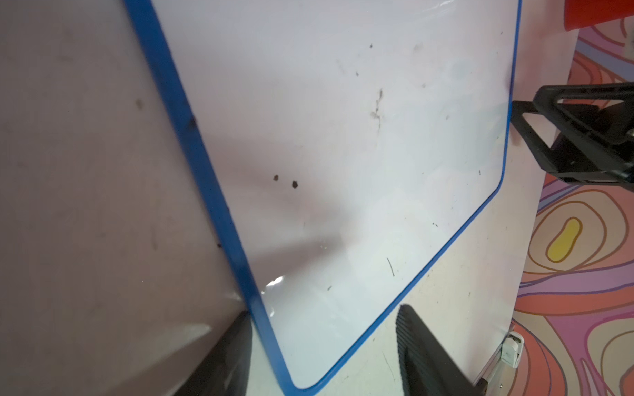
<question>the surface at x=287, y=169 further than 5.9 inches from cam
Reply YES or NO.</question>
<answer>NO</answer>
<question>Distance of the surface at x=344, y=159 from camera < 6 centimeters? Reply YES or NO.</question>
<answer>NO</answer>
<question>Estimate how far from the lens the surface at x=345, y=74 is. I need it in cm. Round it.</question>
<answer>about 10 centimeters</answer>
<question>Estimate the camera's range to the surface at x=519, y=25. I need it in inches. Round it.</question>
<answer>about 9 inches</answer>
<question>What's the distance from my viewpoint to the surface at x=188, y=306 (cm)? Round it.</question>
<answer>about 8 centimeters</answer>
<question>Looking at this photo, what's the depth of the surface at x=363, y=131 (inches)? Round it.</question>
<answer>about 5 inches</answer>
